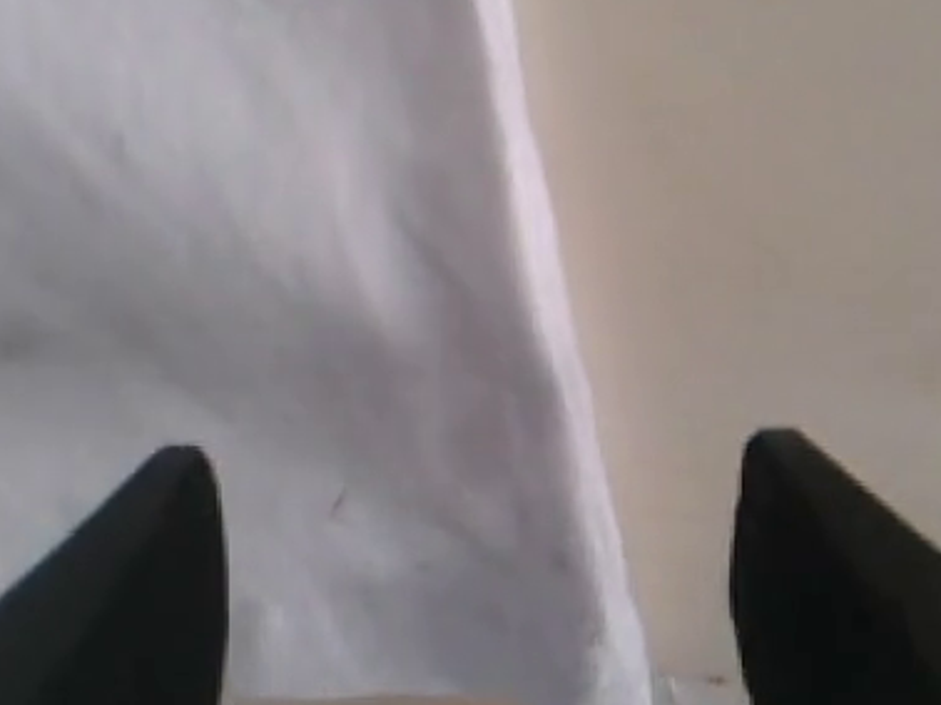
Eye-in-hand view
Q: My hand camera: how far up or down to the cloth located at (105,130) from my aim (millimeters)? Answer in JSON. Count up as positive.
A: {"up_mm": 31}
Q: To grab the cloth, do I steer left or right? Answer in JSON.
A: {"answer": "left"}
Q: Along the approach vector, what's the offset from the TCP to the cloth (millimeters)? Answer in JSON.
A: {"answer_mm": 38}
